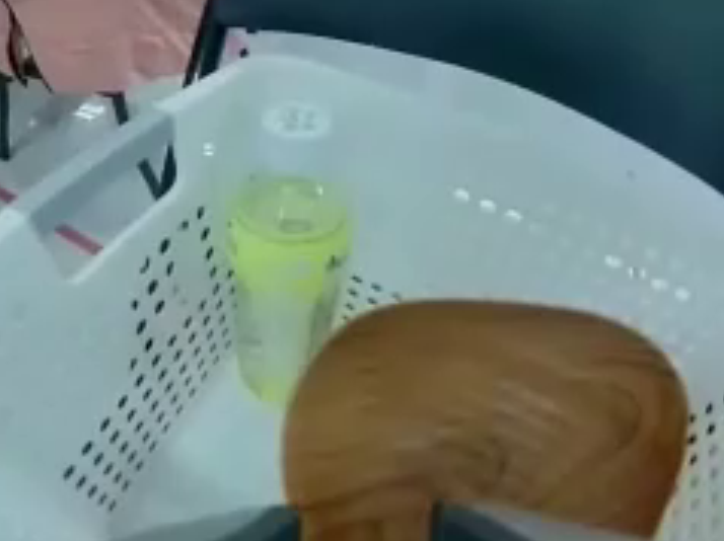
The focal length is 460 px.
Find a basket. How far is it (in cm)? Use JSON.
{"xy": [31, 405], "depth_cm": 15.9}
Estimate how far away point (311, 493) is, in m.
0.23
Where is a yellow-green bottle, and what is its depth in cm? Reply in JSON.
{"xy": [290, 223], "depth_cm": 20.0}
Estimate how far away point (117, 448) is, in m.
0.23
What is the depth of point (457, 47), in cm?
26.0
